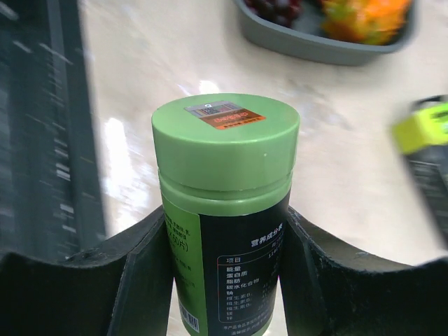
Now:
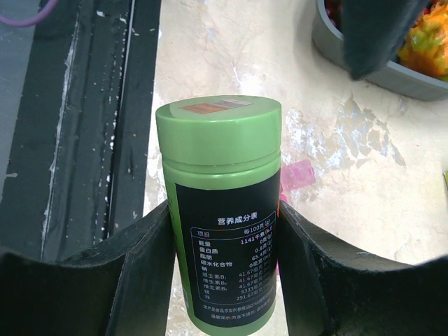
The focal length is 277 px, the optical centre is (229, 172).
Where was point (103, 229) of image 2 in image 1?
hidden
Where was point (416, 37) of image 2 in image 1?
[333, 9]
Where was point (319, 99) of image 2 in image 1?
[259, 85]
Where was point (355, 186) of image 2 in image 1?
[310, 159]
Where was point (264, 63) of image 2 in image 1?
[199, 62]
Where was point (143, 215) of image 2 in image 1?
[111, 235]
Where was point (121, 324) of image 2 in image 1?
on the gripper
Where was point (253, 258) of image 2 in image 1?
moved
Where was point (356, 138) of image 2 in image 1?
[302, 114]
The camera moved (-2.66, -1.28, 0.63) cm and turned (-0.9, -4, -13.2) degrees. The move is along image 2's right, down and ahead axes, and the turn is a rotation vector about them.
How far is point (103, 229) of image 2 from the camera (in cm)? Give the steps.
Same point in image 1: hidden, so can't triangulate
Depth by eye ≈ 30.9 cm
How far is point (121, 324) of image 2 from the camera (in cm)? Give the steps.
Same point in image 1: it moves with the camera, so can't triangulate
Depth by eye ≈ 7.1 cm
